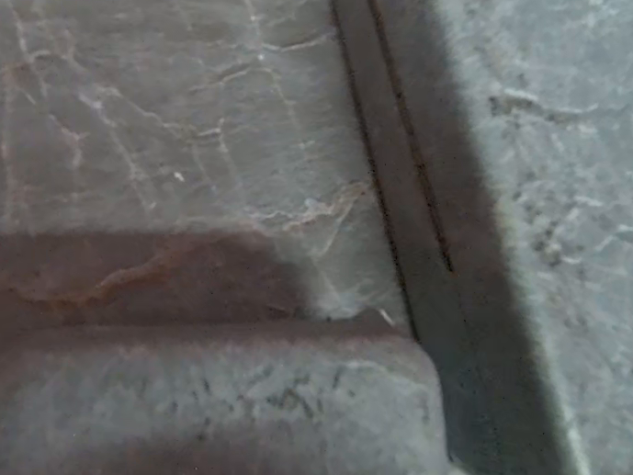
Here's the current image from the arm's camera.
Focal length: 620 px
distance from the point at (410,210) to the point at (9,71) (millimeters): 79
the point at (329,126) distance to camera (millimeters): 131
nearer to lens (the point at (9,71) / the point at (410,210)): point at (9,71)
the point at (190,96) camera range (millimeters): 118
viewer distance to the point at (66,266) (millimeters): 105
